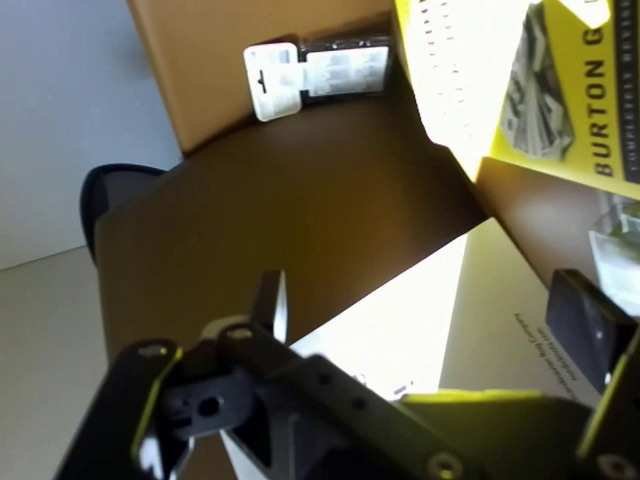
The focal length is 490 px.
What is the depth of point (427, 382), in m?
0.395
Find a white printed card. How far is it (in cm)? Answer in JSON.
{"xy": [499, 313], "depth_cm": 39.1}
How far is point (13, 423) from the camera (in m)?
2.195
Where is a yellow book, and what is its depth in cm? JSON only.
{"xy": [579, 100], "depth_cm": 21.3}
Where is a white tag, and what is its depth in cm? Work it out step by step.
Position in the image: (345, 71)
Edge pixels: (248, 85), (388, 57)
Size in pixels = √((388 − 248)² + (85 − 57)²) = 143 px
True size ≈ 16.9 cm
Depth = focal length × true size ÷ size in pixels = 490 × 16.9 ÷ 143 = 57.9 cm
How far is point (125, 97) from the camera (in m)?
1.943
